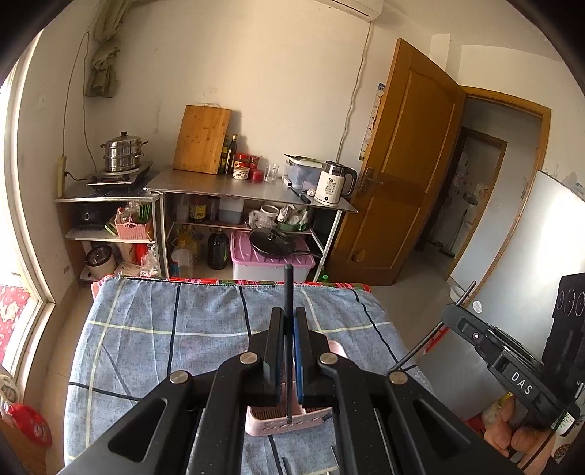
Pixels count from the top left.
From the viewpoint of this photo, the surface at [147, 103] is 39 inches away.
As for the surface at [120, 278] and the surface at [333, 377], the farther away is the surface at [120, 278].
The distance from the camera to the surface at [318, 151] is 59 inches.
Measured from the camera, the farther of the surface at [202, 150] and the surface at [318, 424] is the surface at [202, 150].
